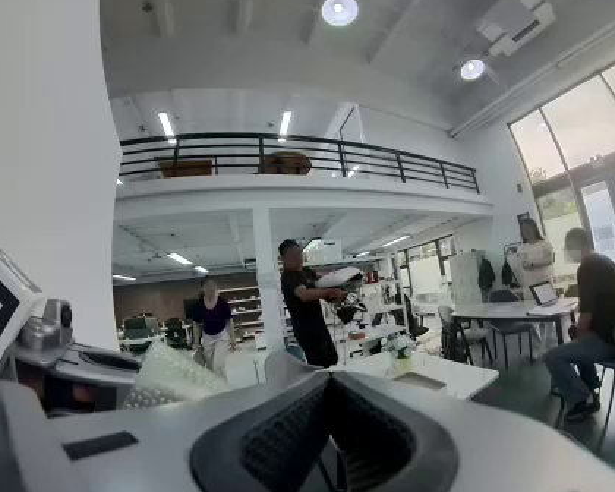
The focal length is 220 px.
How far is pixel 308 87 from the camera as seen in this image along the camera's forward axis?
3.98 m

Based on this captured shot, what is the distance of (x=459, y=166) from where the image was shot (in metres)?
4.60

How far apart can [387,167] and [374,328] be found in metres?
3.02

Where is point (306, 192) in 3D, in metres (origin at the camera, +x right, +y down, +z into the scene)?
(-0.015, -0.784, 3.220)

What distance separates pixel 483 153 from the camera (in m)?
4.50

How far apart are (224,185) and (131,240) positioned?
8.755 feet

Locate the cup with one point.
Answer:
(166, 379)

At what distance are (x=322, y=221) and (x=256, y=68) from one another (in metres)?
3.38

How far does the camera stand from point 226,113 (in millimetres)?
5314

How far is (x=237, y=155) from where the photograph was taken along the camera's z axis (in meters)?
3.33

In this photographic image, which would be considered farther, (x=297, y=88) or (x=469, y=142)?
(x=469, y=142)

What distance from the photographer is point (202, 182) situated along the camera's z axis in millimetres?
2858

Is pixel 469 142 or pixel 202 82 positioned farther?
pixel 469 142

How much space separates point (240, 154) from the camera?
3357 mm

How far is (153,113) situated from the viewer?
4811 mm

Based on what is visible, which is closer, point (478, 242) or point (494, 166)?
point (494, 166)

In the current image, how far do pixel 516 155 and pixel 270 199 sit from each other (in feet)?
18.03

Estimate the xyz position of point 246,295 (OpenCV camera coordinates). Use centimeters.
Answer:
(-202.3, 159.4, 709.2)
